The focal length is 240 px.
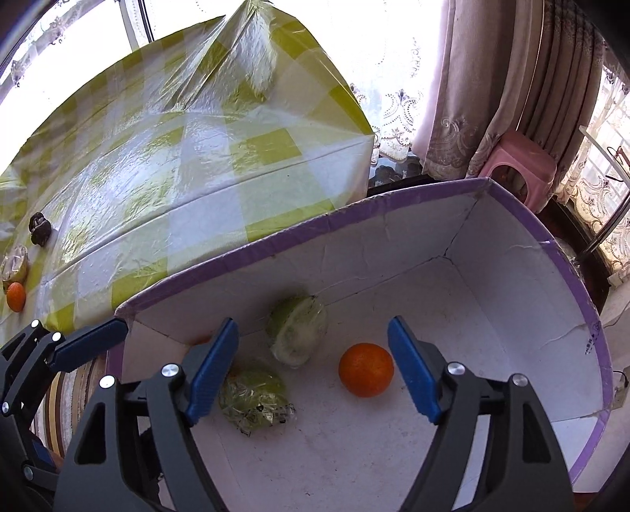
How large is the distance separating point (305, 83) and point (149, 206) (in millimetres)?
183

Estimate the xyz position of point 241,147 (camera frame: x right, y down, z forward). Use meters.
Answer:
(-0.067, -0.103, 0.200)

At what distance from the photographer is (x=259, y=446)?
163 millimetres

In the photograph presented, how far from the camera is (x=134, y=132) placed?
286 mm

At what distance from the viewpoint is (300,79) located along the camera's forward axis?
18.9 cm

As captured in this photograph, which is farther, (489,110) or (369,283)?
(489,110)

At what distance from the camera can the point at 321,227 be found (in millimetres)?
144

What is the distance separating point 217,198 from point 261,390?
0.150 m

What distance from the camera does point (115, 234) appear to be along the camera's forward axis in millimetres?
161

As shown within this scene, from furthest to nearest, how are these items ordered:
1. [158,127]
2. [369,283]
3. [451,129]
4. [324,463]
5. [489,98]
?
[451,129] → [489,98] → [158,127] → [369,283] → [324,463]

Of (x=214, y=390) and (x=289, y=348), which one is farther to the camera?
(x=289, y=348)

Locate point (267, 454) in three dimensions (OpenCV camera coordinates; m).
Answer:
(-0.041, 0.170, 0.159)

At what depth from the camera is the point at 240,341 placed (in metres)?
0.213

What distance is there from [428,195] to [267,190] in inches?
4.51

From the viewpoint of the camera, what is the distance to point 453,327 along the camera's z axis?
0.672 ft

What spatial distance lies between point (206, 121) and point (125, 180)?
124 millimetres

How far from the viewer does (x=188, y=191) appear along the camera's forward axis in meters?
0.175
